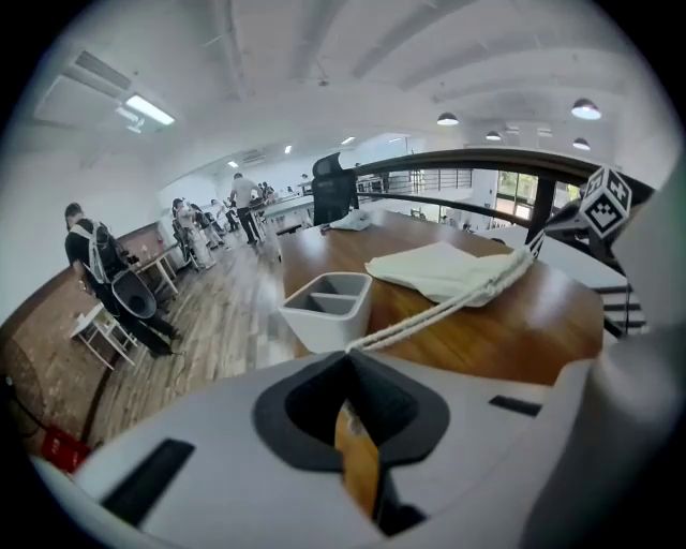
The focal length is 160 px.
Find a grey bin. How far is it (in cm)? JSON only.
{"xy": [337, 317], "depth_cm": 15.1}
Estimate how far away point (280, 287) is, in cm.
175.7
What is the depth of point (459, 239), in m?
0.424
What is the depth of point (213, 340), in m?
1.163
